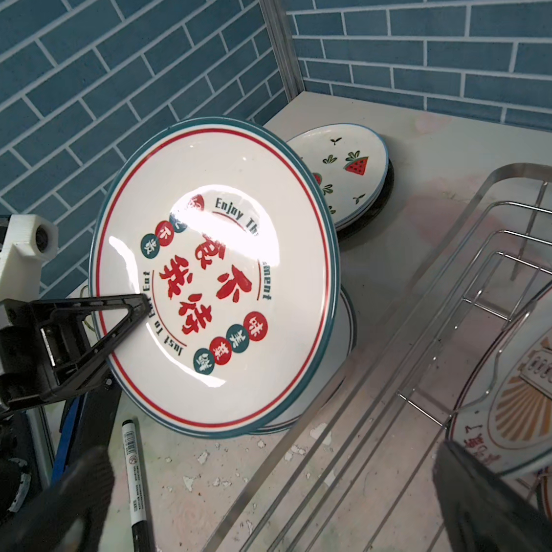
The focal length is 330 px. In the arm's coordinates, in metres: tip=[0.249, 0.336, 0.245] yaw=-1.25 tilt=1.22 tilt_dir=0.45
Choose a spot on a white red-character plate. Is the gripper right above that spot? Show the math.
White red-character plate: at (217, 279)
Spot straight below the gripper: (365, 541)
Error right in the picture ≈ -0.056 m
Error up in the picture ≈ 0.127 m
Picture right, in the arm's axes = (cos(yaw), sin(yaw)) = (cos(-1.25), sin(-1.25)) = (0.315, -0.949)
Picture up, in the arm's axes = (-sin(yaw), cos(yaw)) = (0.949, 0.315)
Move = error right · picture right + error up · picture up = -0.056 · (0.315, -0.949) + 0.127 · (0.949, 0.315) = (0.103, 0.093) m
Target = tip + move = (0.249, 0.336) + (0.103, 0.093) = (0.352, 0.429) m
Distance to move = √(0.103² + 0.093²) = 0.139 m
Lined up (within 0.02 m)? 0.139 ≥ 0.02, so no
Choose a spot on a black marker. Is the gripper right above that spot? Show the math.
Black marker: at (136, 484)
Spot straight below the gripper: (365, 541)
Error right in the picture ≈ -0.221 m
Error up in the picture ≈ 0.050 m
Picture right, in the arm's axes = (cos(yaw), sin(yaw)) = (cos(-1.25), sin(-1.25)) = (0.315, -0.949)
Picture up, in the arm's axes = (-sin(yaw), cos(yaw)) = (0.949, 0.315)
Move = error right · picture right + error up · picture up = -0.221 · (0.315, -0.949) + 0.050 · (0.949, 0.315) = (-0.022, 0.225) m
Target = tip + move = (0.249, 0.336) + (-0.022, 0.225) = (0.227, 0.561) m
Distance to move = √((-0.022)² + 0.225²) = 0.226 m
Lined up (within 0.02 m)? 0.226 ≥ 0.02, so no
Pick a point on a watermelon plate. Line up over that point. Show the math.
Watermelon plate: at (353, 166)
Spot straight below the gripper: (365, 541)
Error right in the picture ≈ 0.069 m (as if seen from straight overhead; perspective puts the point's pixel left of the landing spot)
Error up in the picture ≈ 0.392 m
Picture right, in the arm's axes = (cos(yaw), sin(yaw)) = (cos(-1.25), sin(-1.25)) = (0.315, -0.949)
Picture up, in the arm's axes = (-sin(yaw), cos(yaw)) = (0.949, 0.315)
Move = error right · picture right + error up · picture up = 0.069 · (0.315, -0.949) + 0.392 · (0.949, 0.315) = (0.394, 0.058) m
Target = tip + move = (0.249, 0.336) + (0.394, 0.058) = (0.643, 0.394) m
Distance to move = √(0.394² + 0.058²) = 0.398 m
Lined up to begin with (within 0.02 m)? 0.398 ≥ 0.02, so no
